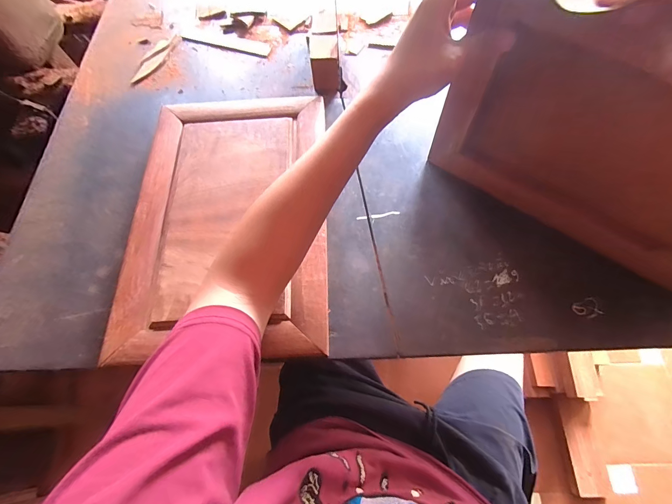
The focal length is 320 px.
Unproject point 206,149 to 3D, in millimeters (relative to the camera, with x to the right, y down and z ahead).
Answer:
(-176, -140, 442)

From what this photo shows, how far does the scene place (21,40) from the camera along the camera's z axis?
2.017 ft

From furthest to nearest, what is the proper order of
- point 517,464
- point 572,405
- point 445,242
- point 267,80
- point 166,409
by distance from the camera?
point 572,405, point 267,80, point 517,464, point 445,242, point 166,409

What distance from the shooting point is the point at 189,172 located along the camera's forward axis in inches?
16.89

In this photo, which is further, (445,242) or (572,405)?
(572,405)

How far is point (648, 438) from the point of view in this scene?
3.128 feet

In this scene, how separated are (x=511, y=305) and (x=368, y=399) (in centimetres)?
25.5

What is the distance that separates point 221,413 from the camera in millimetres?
220

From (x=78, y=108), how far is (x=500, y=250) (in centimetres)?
67.8

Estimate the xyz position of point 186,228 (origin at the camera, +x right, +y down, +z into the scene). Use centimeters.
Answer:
(-18.2, -2.9, 39.5)

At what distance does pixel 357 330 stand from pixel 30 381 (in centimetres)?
148.3

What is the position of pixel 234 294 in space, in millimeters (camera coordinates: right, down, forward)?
(-89, 38, 284)

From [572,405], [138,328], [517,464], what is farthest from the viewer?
[572,405]

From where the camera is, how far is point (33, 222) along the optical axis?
0.450 m

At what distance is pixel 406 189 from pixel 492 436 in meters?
0.398

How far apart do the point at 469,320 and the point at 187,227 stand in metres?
0.356

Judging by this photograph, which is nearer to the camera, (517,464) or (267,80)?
(517,464)

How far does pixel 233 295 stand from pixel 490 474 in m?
0.421

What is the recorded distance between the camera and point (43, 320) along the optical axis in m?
0.400

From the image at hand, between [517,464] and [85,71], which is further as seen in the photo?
[85,71]

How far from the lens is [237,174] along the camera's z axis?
424 mm

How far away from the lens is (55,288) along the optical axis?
1.340ft

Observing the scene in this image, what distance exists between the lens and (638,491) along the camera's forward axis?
94.5 centimetres
